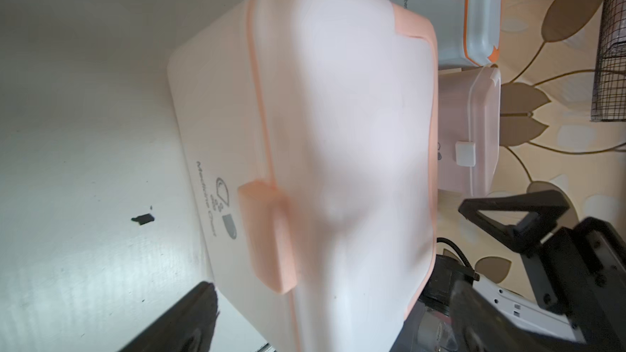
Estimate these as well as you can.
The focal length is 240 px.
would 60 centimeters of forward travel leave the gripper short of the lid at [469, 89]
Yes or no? No
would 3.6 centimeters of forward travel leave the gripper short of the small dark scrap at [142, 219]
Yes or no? Yes
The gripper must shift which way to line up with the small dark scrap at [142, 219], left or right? I'd say left.
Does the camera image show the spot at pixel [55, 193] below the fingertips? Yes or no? No.
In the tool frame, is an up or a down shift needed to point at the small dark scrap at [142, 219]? You'd move down.
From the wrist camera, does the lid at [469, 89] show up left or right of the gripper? Right, judging by the image.
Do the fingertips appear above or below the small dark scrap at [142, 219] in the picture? In the picture, the fingertips are below the small dark scrap at [142, 219].
